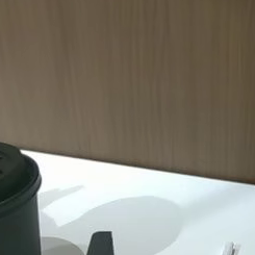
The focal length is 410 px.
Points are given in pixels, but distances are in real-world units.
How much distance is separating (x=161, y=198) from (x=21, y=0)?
237mm

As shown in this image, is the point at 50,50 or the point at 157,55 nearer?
the point at 157,55

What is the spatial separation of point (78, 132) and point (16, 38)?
117 millimetres

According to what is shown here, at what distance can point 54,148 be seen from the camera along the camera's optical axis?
0.494 metres

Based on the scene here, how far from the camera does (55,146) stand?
49.0 cm

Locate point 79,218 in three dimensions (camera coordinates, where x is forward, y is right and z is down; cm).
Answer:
(38.4, -4.4, 8.5)

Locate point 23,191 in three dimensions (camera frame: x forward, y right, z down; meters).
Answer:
(0.262, -0.064, 0.040)

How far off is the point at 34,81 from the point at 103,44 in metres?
0.096

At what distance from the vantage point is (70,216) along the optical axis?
38.8 cm

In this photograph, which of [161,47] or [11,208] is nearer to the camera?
[11,208]

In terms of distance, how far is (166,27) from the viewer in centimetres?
37.3

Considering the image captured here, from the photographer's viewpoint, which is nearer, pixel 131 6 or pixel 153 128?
pixel 131 6

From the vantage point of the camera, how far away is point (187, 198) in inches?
15.82

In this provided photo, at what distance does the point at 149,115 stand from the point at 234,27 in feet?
0.402

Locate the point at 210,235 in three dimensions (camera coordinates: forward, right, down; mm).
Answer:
(345, 72, 94)

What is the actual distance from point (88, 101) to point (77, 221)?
129 mm

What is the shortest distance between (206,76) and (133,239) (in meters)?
0.161

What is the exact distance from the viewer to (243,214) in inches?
14.51

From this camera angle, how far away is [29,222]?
10.98 inches

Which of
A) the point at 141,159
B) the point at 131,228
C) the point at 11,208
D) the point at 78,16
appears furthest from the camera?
the point at 141,159

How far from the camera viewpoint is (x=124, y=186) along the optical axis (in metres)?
0.430

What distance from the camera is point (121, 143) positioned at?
1.485 feet

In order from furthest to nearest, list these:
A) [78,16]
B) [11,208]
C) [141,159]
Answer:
1. [141,159]
2. [78,16]
3. [11,208]
